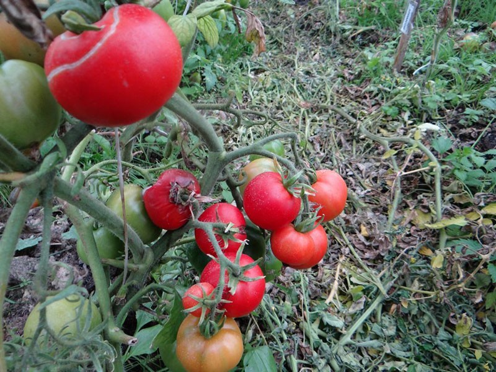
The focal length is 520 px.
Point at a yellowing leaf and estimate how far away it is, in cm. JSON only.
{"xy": [448, 222], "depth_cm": 73.0}
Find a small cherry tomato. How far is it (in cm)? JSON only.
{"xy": [242, 289], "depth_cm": 42.8}
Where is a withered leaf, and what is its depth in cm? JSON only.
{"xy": [255, 33], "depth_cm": 46.4}
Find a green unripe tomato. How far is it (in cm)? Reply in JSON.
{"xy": [64, 317], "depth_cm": 41.7}
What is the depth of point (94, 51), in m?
0.286
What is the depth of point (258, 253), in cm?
51.8
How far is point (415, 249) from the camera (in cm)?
72.7
